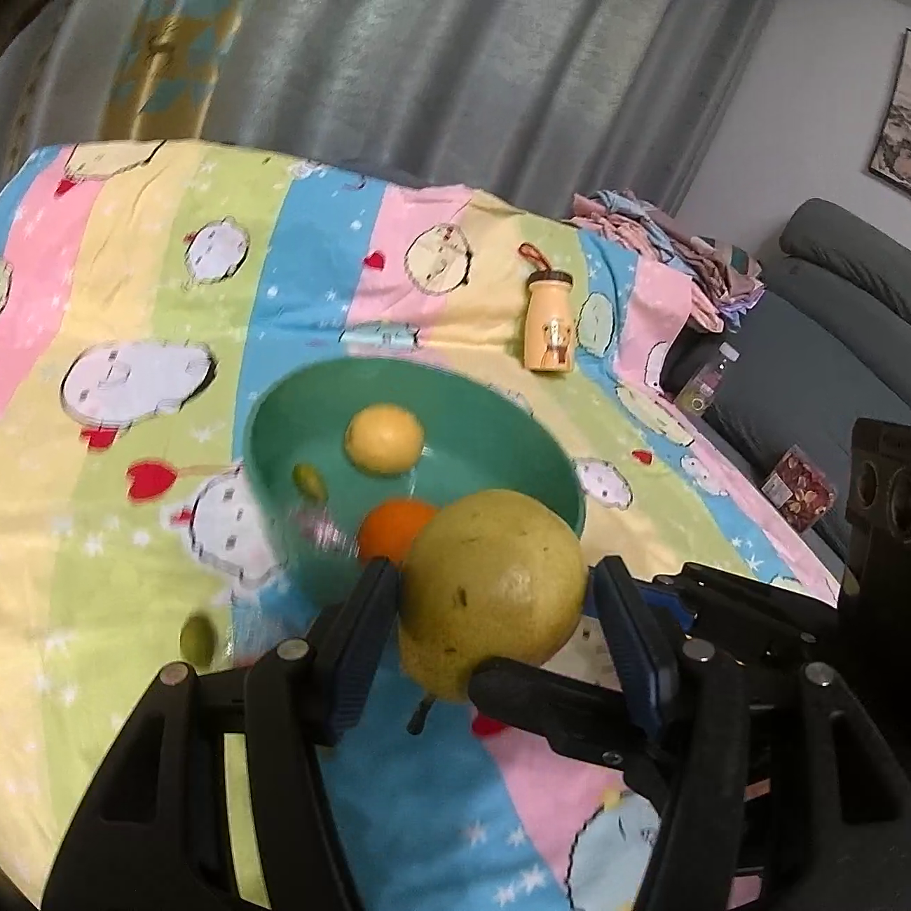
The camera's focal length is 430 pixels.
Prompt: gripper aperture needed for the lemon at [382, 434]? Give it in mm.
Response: About 58 millimetres, judging by the image.

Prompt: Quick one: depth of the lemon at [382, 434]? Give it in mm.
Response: The depth is 298 millimetres.

